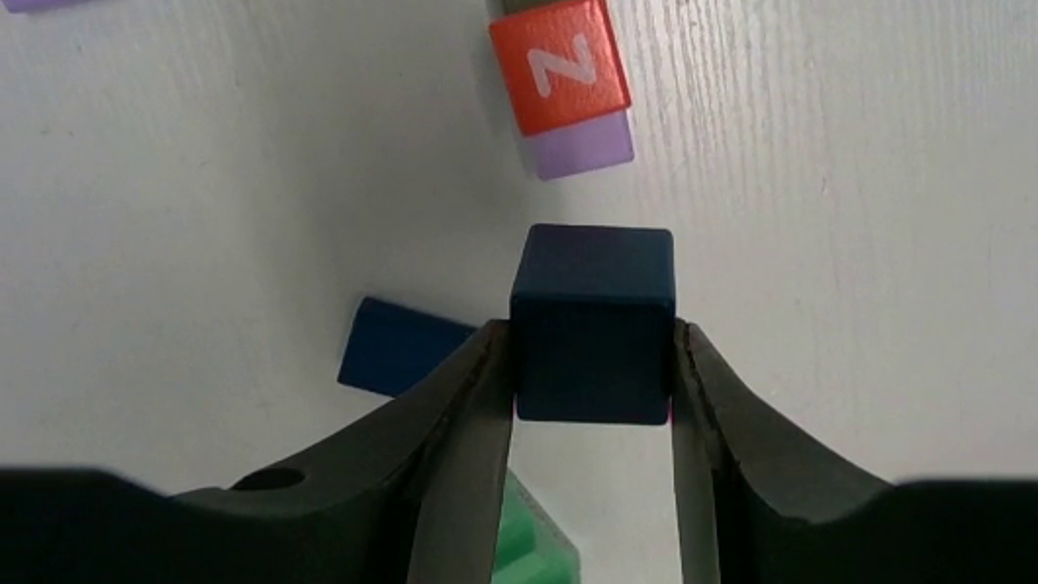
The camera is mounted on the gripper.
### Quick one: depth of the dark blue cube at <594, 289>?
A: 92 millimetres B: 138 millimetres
B

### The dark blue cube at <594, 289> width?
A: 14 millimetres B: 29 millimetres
B

